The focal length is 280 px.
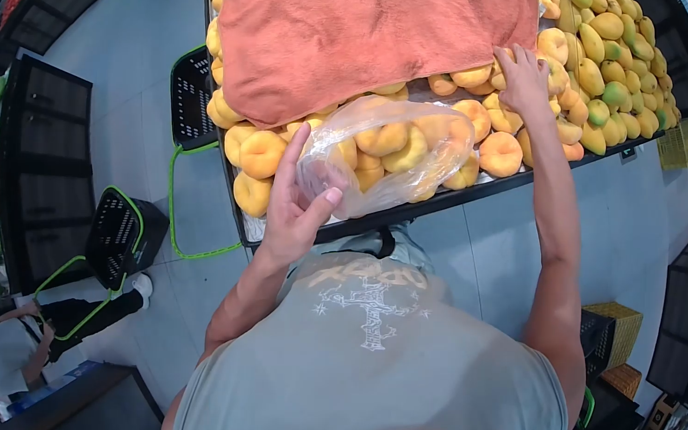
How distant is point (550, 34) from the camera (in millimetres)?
366

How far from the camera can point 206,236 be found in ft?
5.166

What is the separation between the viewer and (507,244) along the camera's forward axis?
4.530 feet

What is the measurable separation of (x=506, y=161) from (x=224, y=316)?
53.3 centimetres

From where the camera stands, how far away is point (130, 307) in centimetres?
146.1

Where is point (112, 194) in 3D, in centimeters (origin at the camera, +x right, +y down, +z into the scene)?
(-124.1, -9.0, 114.4)

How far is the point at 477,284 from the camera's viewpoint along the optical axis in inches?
55.45

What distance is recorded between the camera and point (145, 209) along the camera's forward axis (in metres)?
1.360

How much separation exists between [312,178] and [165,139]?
1.797m

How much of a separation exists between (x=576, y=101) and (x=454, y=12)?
29.6cm

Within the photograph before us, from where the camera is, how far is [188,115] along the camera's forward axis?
1.138m

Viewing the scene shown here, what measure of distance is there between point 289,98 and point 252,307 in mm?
290

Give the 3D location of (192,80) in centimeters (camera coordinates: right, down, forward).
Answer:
(-76.4, -66.5, 115.9)

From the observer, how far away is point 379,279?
1.110 feet

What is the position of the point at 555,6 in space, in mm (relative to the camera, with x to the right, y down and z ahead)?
(438, -418, 335)

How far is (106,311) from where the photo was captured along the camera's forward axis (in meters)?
1.376

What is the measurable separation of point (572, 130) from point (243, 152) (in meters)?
0.631

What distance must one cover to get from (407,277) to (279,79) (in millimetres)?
328
